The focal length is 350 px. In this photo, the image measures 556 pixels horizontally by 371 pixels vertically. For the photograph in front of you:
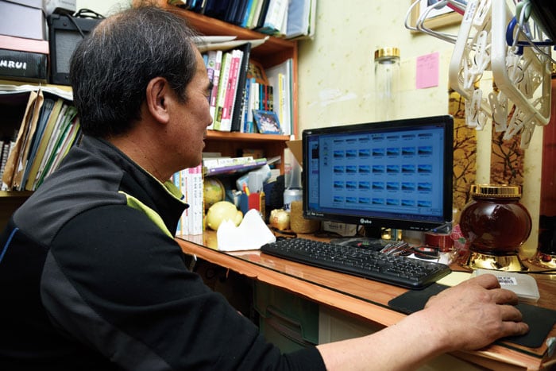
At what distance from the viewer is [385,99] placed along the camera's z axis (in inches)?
53.9

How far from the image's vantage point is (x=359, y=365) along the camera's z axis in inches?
19.6

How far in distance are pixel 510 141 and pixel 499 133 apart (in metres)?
0.04

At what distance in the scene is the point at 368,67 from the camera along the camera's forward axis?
1.45 metres

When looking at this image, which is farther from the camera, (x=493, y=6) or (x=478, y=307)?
(x=493, y=6)

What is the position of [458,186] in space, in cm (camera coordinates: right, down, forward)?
(58, 0, 115)

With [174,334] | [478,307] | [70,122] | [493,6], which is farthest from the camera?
[70,122]

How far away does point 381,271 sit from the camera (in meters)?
0.77

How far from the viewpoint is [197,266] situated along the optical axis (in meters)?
1.33

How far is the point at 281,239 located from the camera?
1129 millimetres

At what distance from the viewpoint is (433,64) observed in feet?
4.10

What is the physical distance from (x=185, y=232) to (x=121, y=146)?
712 millimetres

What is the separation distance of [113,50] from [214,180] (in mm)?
914

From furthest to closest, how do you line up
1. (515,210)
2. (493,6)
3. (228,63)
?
(228,63) > (515,210) > (493,6)

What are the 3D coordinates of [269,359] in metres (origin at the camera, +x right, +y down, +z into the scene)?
(-0.01, 0.23, 0.47)

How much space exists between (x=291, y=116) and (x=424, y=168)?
2.82 feet

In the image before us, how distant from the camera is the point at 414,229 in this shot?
981 millimetres

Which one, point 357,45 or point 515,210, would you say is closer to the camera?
point 515,210

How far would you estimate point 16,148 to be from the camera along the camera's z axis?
1.12 metres

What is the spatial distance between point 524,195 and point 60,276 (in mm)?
1209

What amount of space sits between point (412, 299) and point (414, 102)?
88 centimetres

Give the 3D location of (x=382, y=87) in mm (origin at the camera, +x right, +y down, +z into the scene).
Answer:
(404, -378, 1370)

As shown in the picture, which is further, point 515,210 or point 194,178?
point 194,178
